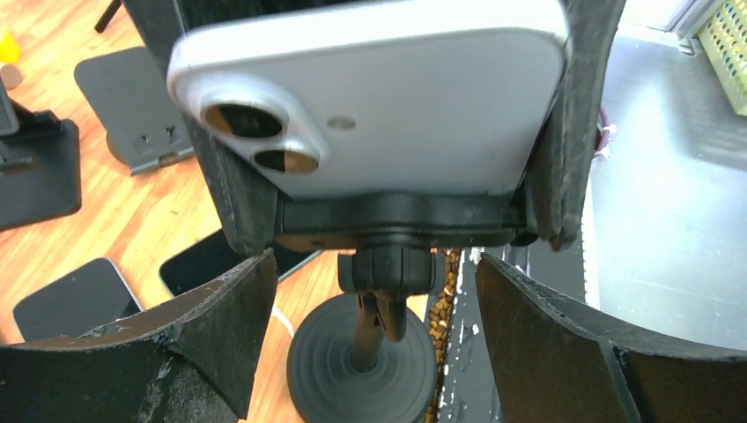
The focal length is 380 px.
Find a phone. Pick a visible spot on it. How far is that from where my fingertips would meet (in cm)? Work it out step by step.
Where the fingertips would meet: at (376, 259), depth ≈ 14.9 cm
Phone: at (369, 97), depth ≈ 6.9 cm
Ahead = object depth - fingertip depth = 6.9 - 14.9 = -8.0 cm
Right of the fingertips ≈ -0.1 cm
Down from the fingertips ≈ -3.9 cm
Total distance = √(ahead² + right² + down²) = √((-8.0)² + (-0.1)² + (-3.9)²) = 8.9 cm
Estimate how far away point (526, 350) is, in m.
0.10
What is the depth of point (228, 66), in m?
0.06
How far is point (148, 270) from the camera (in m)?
0.31
